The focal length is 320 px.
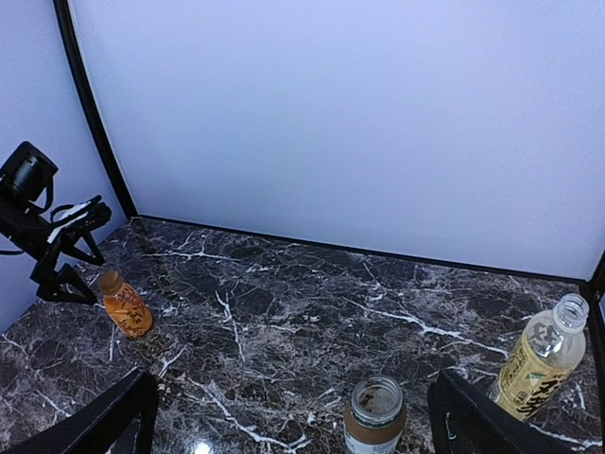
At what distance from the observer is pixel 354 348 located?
16.94 inches

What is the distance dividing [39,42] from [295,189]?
0.77m

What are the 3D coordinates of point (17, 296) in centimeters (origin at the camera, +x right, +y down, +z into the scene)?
(-69.4, 17.2, 59.6)

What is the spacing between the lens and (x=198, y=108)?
0.61m

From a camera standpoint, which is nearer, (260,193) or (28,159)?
(28,159)

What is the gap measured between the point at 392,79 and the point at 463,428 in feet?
1.52

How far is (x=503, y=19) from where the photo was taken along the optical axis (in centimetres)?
30.9

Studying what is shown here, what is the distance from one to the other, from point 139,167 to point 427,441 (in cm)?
86.5

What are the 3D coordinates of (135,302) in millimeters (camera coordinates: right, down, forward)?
(-259, 122, 479)

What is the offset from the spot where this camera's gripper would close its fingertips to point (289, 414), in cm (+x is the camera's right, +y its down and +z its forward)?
(-0.5, 18.2, 26.7)

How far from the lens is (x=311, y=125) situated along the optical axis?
0.53 m

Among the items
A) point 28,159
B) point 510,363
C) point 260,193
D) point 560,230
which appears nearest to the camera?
point 510,363

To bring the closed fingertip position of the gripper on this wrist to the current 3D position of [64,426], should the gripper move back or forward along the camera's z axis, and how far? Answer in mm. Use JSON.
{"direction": "back", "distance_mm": 40}

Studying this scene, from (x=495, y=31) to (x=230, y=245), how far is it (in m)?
0.63

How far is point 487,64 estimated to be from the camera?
35.6 cm

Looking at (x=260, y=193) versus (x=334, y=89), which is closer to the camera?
(x=334, y=89)

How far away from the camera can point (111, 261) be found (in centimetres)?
70.4

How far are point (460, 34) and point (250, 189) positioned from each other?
0.49 meters

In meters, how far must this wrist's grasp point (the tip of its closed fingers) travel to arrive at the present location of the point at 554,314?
0.23

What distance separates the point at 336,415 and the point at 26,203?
490 mm

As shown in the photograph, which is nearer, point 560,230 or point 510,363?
point 510,363

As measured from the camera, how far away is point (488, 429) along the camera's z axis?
5.9 cm

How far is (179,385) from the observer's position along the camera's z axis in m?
0.41

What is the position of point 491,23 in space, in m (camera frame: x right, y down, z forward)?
(0.267, -0.276, 0.320)

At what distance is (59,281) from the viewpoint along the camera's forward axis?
342 millimetres

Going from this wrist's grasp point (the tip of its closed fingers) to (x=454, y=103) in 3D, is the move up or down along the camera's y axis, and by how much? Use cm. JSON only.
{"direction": "up", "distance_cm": 23.3}

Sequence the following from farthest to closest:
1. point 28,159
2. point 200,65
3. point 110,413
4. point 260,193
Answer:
point 260,193 > point 200,65 > point 28,159 > point 110,413
